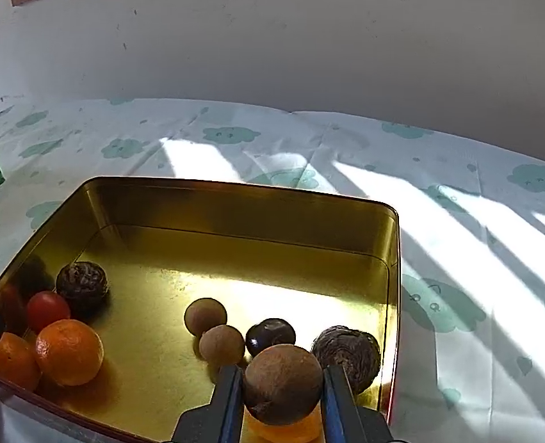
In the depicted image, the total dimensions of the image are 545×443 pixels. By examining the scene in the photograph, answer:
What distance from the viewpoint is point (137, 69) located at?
2.249ft

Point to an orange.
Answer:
(287, 430)

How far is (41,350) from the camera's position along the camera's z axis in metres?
0.184

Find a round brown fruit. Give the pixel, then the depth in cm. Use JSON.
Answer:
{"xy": [282, 383], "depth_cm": 10.2}

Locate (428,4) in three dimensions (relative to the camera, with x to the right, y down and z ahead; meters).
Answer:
(0.207, -0.304, 0.451)

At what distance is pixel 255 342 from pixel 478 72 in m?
0.488

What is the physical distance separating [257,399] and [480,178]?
1.151ft

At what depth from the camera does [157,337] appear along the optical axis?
0.753ft

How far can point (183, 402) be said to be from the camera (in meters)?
0.194

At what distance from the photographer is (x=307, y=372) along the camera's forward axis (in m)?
0.105

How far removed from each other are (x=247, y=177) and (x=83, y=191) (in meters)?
0.150

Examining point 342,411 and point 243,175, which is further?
point 243,175

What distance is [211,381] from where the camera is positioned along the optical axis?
0.204 meters

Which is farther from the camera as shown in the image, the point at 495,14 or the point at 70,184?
the point at 495,14

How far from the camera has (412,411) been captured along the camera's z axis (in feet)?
0.601

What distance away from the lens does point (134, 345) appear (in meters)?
0.224

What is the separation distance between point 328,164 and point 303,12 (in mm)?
294

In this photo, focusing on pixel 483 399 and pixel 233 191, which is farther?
pixel 233 191

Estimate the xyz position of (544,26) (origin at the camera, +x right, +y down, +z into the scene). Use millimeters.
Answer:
(359, -281, 393)
